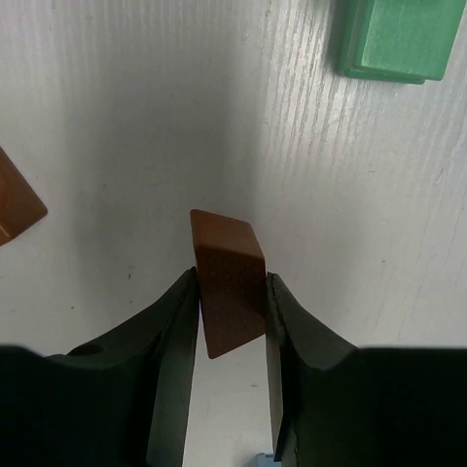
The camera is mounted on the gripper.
A ruler laid along the brown block at (227, 248) would read about 5.0 cm.
In reality, the brown block at (227, 248) is 2.3 cm wide.
From the viewpoint of this photo, the green block at (398, 41) is 11.4 cm away.
